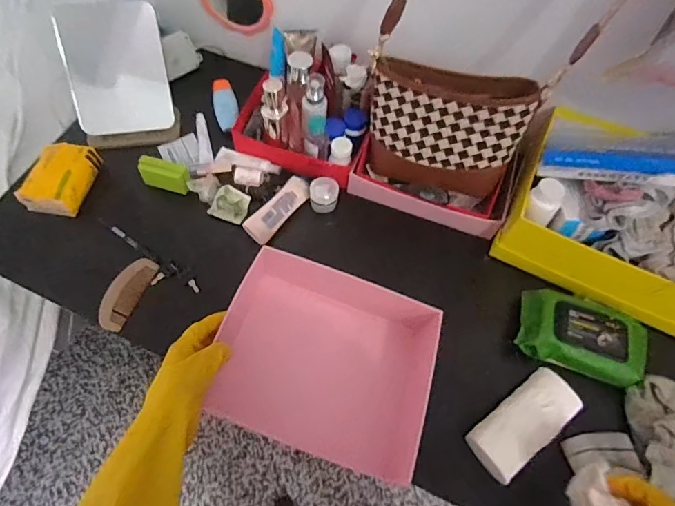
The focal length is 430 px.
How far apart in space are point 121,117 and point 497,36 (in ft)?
2.166

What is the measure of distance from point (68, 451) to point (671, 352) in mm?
1426

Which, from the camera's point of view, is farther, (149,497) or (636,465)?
(636,465)

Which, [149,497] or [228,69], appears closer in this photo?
[149,497]

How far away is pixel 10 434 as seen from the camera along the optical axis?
3.167 feet

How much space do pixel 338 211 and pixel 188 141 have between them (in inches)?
12.54

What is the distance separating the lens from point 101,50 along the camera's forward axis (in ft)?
2.273

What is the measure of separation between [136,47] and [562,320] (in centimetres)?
80.5

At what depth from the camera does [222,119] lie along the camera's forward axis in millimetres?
801

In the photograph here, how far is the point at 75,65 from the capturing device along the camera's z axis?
0.698 m

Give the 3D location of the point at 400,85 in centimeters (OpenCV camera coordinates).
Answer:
(8.9, -24.1, 59.6)

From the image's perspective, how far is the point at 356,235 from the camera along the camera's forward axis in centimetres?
73.8

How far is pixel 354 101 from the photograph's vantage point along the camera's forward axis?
2.438 ft

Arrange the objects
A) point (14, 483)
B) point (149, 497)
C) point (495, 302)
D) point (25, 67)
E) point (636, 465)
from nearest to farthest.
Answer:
point (149, 497), point (636, 465), point (495, 302), point (25, 67), point (14, 483)

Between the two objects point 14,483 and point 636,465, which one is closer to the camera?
point 636,465

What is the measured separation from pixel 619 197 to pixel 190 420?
59.4 centimetres

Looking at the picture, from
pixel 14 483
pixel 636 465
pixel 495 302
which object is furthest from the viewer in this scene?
pixel 14 483

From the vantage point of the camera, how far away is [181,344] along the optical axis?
49.6 centimetres

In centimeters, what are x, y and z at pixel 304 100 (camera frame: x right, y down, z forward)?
(-5.7, -25.5, 68.5)

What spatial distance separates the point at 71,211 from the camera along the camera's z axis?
0.694 meters

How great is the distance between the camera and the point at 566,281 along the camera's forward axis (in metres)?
0.677

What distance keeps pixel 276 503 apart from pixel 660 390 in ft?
3.114

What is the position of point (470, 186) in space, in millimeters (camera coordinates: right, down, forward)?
(216, -114, 711)
